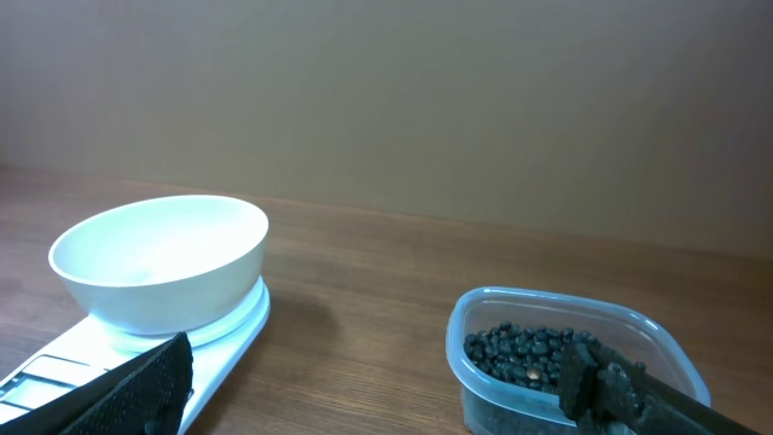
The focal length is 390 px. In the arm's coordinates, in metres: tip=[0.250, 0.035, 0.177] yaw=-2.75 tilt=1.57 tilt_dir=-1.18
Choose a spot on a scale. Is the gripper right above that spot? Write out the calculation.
Scale: at (92, 348)
Going straight down, the gripper lands: below the image
Gap right in the image ≈ -0.231 m
Gap up in the image ≈ 0.170 m
Image right, in the arm's axes = (cos(yaw), sin(yaw)) = (cos(-2.75), sin(-2.75)) = (-0.924, -0.382)
Image up, in the arm's axes = (-sin(yaw), cos(yaw)) = (0.382, -0.924)
Move = gap right · image right + gap up · image up = -0.231 · (-0.924, -0.382) + 0.170 · (0.382, -0.924) = (0.278, -0.069) m
New position = tip + move = (0.250, 0.035) + (0.278, -0.069) = (0.528, -0.034) m
Distance to move = √(0.278² + (-0.069)²) = 0.286 m
Lined up (within 0.02 m)? 0.286 ≥ 0.02, so no
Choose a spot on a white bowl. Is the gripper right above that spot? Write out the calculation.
White bowl: at (157, 261)
Going straight down, the gripper lands: below the image
Gap right in the image ≈ -0.223 m
Gap up in the image ≈ 0.265 m
Image right, in the arm's axes = (cos(yaw), sin(yaw)) = (cos(-2.75), sin(-2.75)) = (-0.924, -0.382)
Image up, in the arm's axes = (-sin(yaw), cos(yaw)) = (0.382, -0.924)
Move = gap right · image right + gap up · image up = -0.223 · (-0.924, -0.382) + 0.265 · (0.382, -0.924) = (0.307, -0.160) m
New position = tip + move = (0.250, 0.035) + (0.307, -0.160) = (0.557, -0.125) m
Distance to move = √(0.307² + (-0.160)²) = 0.346 m
Lined up (within 0.02 m)? 0.346 ≥ 0.02, so no
